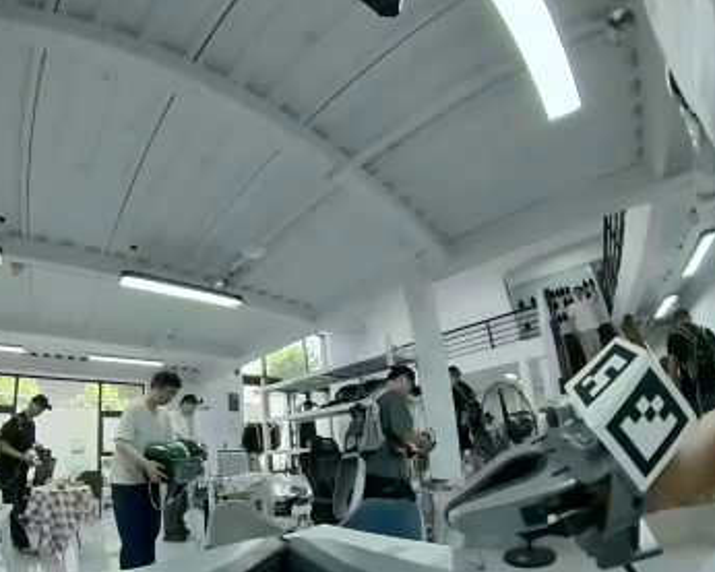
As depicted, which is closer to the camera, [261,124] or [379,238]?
[261,124]

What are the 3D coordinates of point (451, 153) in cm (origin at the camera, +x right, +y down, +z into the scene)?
(71.9, -100.8, 245.6)

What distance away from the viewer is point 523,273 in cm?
639.9

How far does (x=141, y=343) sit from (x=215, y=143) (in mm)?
3631

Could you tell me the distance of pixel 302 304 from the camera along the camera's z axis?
168.24 inches

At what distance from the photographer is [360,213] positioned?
290.4 centimetres

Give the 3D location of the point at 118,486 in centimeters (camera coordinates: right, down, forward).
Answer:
(-158.7, 128.3, 139.5)

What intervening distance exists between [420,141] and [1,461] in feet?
16.099

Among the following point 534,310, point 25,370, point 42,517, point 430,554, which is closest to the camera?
point 430,554

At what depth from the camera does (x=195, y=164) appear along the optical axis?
205.9 cm

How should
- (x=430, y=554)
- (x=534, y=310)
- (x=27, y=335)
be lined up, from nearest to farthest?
(x=430, y=554) < (x=27, y=335) < (x=534, y=310)

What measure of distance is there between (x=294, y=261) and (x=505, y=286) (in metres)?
4.636

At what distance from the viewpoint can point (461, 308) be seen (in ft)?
21.182

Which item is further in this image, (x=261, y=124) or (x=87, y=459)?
(x=87, y=459)

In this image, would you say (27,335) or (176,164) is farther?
(27,335)

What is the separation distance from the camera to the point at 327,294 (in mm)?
4155

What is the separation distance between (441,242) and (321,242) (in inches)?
47.35

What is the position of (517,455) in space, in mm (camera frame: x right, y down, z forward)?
(149, 137, 244)

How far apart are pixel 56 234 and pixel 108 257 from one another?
541 mm

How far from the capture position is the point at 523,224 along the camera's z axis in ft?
10.275

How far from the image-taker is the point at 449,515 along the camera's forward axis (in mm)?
210

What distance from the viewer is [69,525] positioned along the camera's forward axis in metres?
1.499

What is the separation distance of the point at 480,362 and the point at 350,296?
3.702 m
